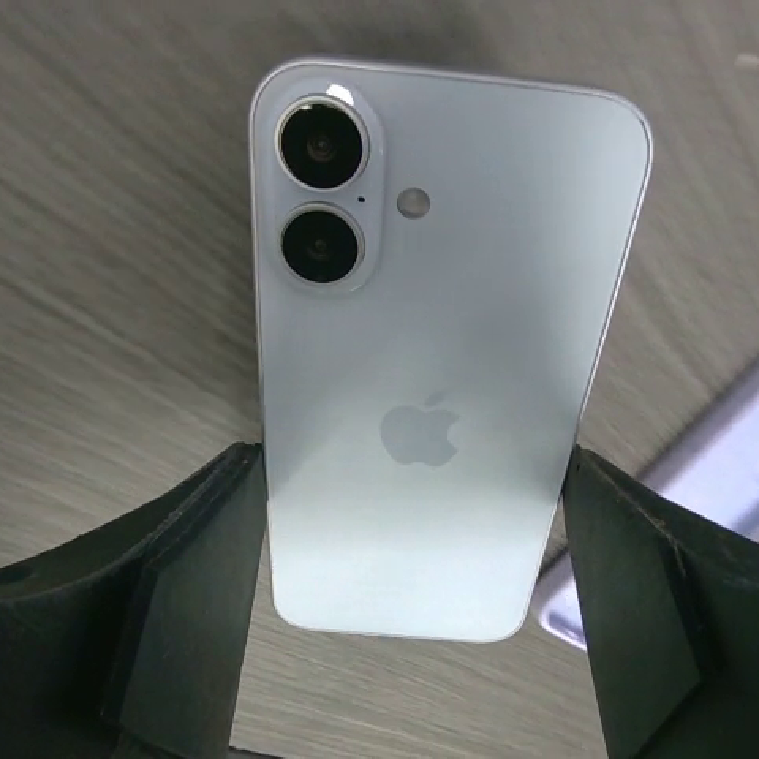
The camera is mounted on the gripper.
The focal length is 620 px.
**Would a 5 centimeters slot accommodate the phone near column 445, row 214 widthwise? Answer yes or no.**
no

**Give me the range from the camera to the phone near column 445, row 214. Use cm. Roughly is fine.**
11 centimeters

